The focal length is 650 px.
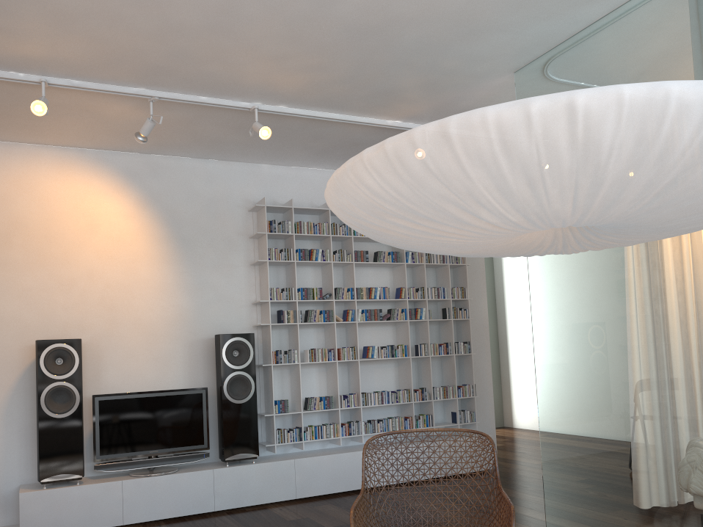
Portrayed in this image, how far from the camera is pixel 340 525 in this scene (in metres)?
4.18

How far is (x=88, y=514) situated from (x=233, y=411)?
3.96 feet

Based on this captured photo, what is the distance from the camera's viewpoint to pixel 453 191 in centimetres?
161

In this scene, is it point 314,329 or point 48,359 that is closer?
point 48,359

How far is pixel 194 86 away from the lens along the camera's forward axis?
158 inches

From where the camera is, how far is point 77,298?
15.8 ft

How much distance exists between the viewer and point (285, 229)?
5.42m

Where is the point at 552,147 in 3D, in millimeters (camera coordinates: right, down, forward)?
(436, -250, 1424)

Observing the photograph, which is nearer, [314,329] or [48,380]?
[48,380]

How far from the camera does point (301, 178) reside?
5776mm

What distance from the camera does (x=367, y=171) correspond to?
169cm

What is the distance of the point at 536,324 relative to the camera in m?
3.80

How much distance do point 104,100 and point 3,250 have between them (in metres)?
1.42

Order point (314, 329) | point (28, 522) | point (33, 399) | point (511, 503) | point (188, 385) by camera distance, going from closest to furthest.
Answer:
point (511, 503) → point (28, 522) → point (33, 399) → point (188, 385) → point (314, 329)

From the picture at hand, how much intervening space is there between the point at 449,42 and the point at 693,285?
1.79m

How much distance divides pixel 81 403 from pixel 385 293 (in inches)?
103

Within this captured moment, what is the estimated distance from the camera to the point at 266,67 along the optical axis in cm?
381

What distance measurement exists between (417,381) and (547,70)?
10.3ft

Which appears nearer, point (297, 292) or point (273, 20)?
point (273, 20)

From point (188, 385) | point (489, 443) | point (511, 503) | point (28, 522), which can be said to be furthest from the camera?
point (188, 385)

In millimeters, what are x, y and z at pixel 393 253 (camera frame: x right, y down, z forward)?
(379, -87, 5839)

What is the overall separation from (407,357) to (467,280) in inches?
38.9

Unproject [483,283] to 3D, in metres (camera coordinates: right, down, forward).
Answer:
(1.31, 0.20, 6.47)
